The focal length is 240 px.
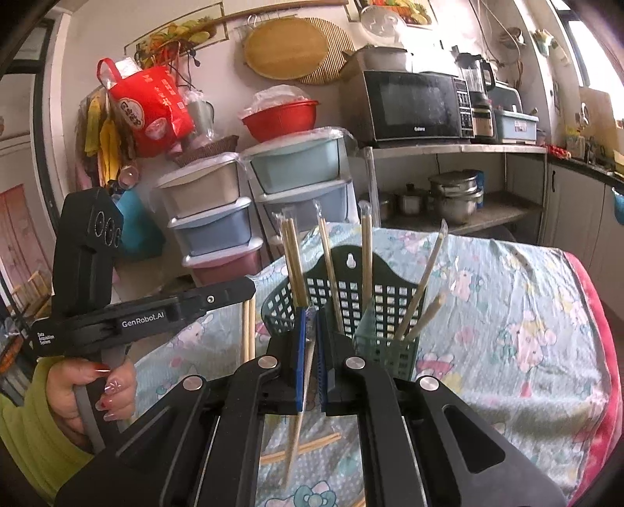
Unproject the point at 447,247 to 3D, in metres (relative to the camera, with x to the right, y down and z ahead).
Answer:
(0.321, -0.021, 0.495)

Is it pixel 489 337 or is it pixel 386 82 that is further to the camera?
pixel 386 82

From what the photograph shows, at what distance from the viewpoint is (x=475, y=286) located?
1.177ft

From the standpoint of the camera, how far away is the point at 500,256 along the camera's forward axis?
405 millimetres

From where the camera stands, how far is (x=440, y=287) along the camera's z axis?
38.6 centimetres

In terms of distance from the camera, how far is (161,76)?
64.5 cm

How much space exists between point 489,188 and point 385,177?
2.599ft

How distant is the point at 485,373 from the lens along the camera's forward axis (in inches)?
8.44

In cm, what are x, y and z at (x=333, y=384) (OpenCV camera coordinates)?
(0.8, 4.3, 7.1)

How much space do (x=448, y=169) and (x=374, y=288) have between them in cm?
120.9

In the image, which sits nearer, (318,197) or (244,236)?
(318,197)

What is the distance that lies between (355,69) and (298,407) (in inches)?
37.03

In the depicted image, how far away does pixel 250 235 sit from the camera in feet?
2.876

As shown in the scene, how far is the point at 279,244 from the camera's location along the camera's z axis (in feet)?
2.793

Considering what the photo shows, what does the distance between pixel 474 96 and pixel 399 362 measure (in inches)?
42.50

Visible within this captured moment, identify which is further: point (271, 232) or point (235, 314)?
point (271, 232)

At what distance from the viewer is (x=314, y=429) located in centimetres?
22.1

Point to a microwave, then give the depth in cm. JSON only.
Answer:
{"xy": [410, 105], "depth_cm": 65.1}
